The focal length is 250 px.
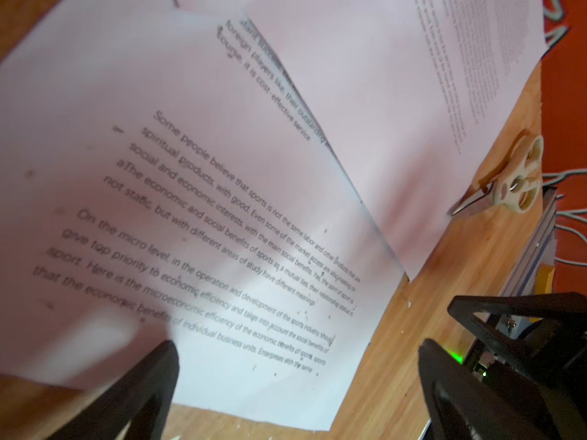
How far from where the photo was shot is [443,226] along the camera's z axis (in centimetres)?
20.5

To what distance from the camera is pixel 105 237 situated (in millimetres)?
82

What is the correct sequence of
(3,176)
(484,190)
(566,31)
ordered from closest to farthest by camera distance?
(3,176), (484,190), (566,31)

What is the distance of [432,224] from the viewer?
0.641 ft

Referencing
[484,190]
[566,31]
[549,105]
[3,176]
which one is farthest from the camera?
[549,105]

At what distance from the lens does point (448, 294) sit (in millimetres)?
234

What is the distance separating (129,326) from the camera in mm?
92

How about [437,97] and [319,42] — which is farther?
[437,97]

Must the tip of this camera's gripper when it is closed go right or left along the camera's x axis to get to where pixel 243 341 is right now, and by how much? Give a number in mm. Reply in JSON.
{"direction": "left", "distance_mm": 24}

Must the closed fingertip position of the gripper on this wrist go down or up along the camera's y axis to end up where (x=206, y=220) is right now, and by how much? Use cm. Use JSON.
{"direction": "up", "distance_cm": 4.8}

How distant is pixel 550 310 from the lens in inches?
6.13

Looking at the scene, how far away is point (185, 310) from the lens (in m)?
0.101

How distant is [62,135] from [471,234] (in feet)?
0.968

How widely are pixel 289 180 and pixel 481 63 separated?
19.9 cm

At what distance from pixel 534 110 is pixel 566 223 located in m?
0.269

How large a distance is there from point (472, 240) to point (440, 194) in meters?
0.086

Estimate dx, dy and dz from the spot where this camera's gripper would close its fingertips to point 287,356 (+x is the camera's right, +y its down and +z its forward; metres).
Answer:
(-0.004, 0.022, 0.041)

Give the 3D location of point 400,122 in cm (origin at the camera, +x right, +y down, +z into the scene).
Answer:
(6.7, -5.7, 15.1)

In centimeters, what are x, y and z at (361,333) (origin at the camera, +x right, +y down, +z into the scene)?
(4.7, 7.2, 17.0)

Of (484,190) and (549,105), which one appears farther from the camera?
(549,105)

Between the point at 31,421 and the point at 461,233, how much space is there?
0.282 meters

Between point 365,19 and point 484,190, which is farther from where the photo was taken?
point 484,190

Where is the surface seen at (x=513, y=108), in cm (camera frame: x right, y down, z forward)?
(22.2, -10.5, 24.2)

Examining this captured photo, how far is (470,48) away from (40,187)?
259mm

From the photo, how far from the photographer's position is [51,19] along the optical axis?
0.217 ft

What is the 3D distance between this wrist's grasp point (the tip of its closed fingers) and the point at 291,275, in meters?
0.038

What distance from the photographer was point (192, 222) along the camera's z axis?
0.316ft
